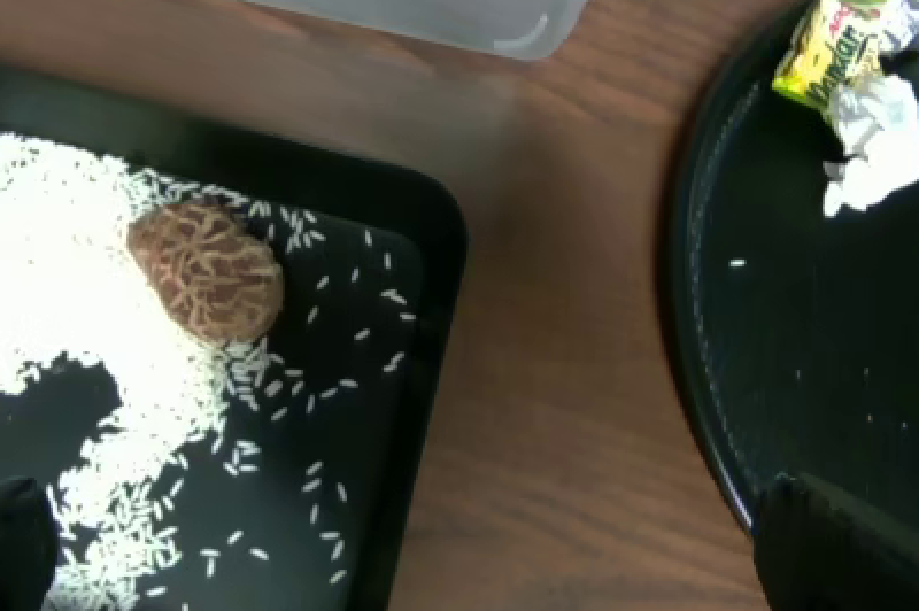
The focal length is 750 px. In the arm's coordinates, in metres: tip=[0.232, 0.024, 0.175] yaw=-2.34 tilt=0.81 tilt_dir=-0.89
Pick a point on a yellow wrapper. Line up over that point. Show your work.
Yellow wrapper: at (832, 53)
Going straight down, the gripper lands at: (336, 519)
Gap right in the image ≈ 0.206 m
Gap up in the image ≈ 0.193 m
Image right, in the arm's axes = (cos(yaw), sin(yaw)) = (cos(-2.34), sin(-2.34)) = (-0.696, -0.718)
Image up, in the arm's axes = (-sin(yaw), cos(yaw)) = (0.718, -0.696)
Move = gap right × image right + gap up × image up = 0.206 × (-0.696, -0.718) + 0.193 × (0.718, -0.696) = (-0.005, -0.282) m
Goal = tip + move = (0.232, 0.024) + (-0.005, -0.282) = (0.227, -0.258) m
Distance to move = √((-0.005)² + (-0.282)²) = 0.282 m
Lined up before the move (within 0.02 m)? 0.282 ≥ 0.02, so no
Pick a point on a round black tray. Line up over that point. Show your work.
Round black tray: at (910, 341)
Going straight down, the gripper lands at: (336, 519)
Gap right in the image ≈ 0.237 m
Gap up in the image ≈ 0.073 m
Image right, in the arm's axes = (cos(yaw), sin(yaw)) = (cos(-2.34), sin(-2.34)) = (-0.696, -0.718)
Image up, in the arm's axes = (-sin(yaw), cos(yaw)) = (0.718, -0.696)
Move = gap right × image right + gap up × image up = 0.237 × (-0.696, -0.718) + 0.073 × (0.718, -0.696) = (-0.113, -0.221) m
Goal = tip + move = (0.232, 0.024) + (-0.113, -0.221) = (0.119, -0.197) m
Distance to move = √((-0.113)² + (-0.221)²) = 0.248 m
Lined up before the move (within 0.02 m)? 0.248 ≥ 0.02, so no
